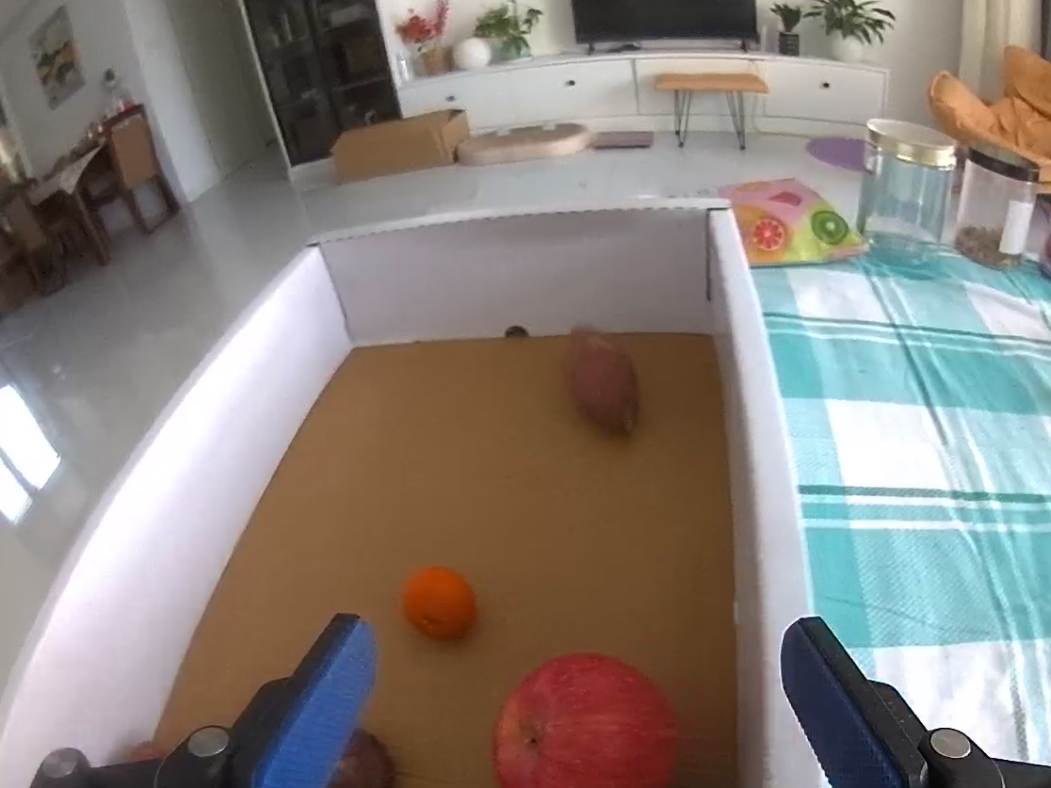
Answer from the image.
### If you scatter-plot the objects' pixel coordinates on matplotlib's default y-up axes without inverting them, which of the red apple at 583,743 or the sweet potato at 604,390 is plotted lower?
the sweet potato

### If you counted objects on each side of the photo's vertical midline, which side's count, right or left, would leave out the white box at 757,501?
left

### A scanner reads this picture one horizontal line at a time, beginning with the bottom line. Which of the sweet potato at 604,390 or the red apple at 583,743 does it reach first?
the red apple

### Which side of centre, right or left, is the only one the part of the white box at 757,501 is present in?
right

